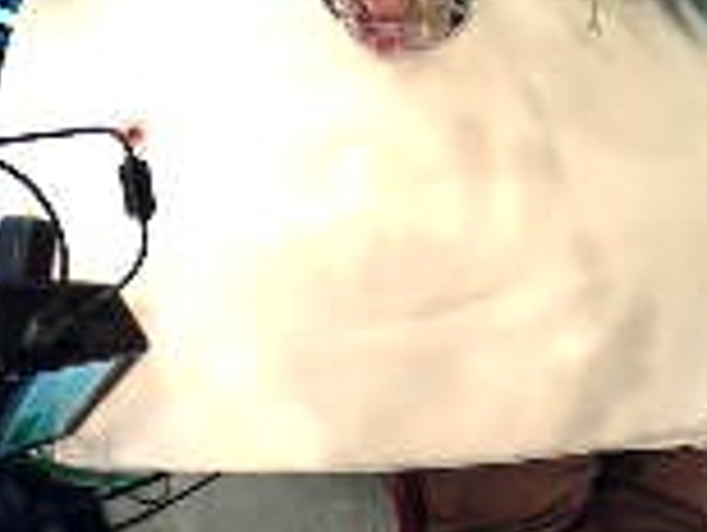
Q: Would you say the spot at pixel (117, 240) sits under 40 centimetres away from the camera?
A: yes
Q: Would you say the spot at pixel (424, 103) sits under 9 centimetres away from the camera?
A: no
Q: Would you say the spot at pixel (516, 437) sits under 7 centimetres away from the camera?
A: no
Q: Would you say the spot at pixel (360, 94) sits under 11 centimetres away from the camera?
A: no
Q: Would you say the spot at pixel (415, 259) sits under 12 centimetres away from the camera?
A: no
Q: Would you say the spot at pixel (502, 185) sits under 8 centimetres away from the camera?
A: no
